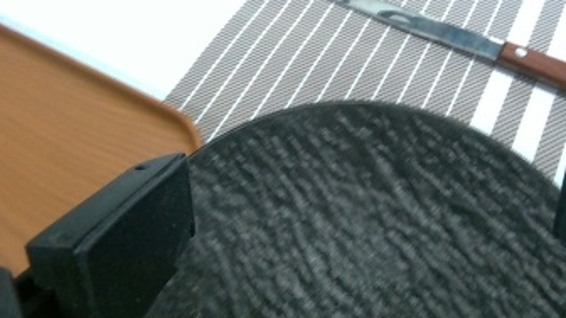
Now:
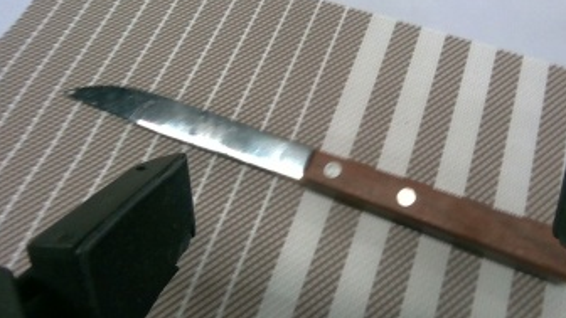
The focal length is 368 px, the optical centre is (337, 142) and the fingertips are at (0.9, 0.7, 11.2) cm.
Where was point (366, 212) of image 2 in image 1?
[538, 82]
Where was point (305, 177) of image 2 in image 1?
[500, 57]
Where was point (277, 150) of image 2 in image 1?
[477, 40]
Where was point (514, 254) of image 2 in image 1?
out of view
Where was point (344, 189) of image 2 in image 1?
[529, 65]
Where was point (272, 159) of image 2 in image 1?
[473, 45]
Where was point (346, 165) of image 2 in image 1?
[529, 51]
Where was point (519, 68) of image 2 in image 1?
out of view
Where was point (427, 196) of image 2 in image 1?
out of view
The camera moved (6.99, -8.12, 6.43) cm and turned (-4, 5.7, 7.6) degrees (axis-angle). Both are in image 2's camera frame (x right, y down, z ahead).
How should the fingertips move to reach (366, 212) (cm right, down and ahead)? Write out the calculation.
In image 1: (538, 82)
Lens distortion: small
Without the rotation = (538, 82) rotated by (4, -5.7, -7.6) degrees = (485, 36)
Shift in y = 36 − 212 = -176 px
Pixels from centre = 36 − 142 = -106 px
Depth = (focal length × move down − pixels from centre × move ahead) / shift = (368 × (-8.12) − (-106) × 6.43) / (-176) = (-2988.16 − (-681.58)) / (-176) = -2306.58 / (-176) = 13.1 cm
Right of the camera = (x − centre x) × depth / focal length = (366 − 337) × 13.1 / 368 = 1.0 cm
Down from the camera = (y − centre y) × depth / focal length = (212 − 142) × 13.1 / 368 = 2.5 cm
From the fingertips = (right, down, depth) − fingertips = (1.0, 2.5, 13.1) − (0.9, 0.7, 11.2) = (0.1, 1.8, 1.9) cm
Between the fingers? no
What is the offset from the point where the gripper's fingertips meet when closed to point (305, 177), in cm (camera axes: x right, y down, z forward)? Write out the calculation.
In image 1: (500, 57)
Lens distortion: small
Without the rotation = (500, 57) rotated by (4, -5.7, -7.6) degrees = (447, 15)
Shift in y = 15 − 177 = -162 px
Pixels from centre = 15 − 142 = -127 px
Depth = (focal length × move down − pixels from centre × move ahead) / shift = (368 × (-8.12) − (-127) × 6.43) / (-162) = (-2988.16 − (-816.61)) / (-162) = -2171.55 / (-162) = 13.4 cm
Right of the camera = (x − centre x) × depth / focal length = (305 − 337) × 13.4 / 368 = -1.2 cm
Down from the camera = (y − centre y) × depth / focal length = (177 − 142) × 13.4 / 368 = 1.3 cm
From the fingertips = (right, down, depth) − fingertips = (-1.2, 1.3, 13.4) − (0.9, 0.7, 11.2) = (-2.1, 0.6, 2.2) cm
Between the fingers? no
